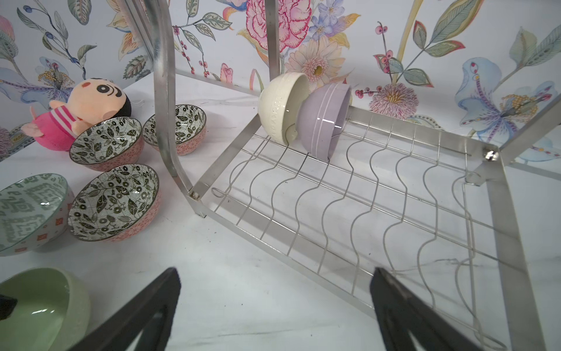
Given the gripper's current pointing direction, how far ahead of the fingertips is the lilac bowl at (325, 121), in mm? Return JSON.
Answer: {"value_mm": 196}
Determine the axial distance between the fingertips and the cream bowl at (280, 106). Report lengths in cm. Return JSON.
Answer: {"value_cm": 22.9}
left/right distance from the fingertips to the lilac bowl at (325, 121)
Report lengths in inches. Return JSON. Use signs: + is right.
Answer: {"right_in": 2.8}
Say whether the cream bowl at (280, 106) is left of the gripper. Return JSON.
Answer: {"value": false}
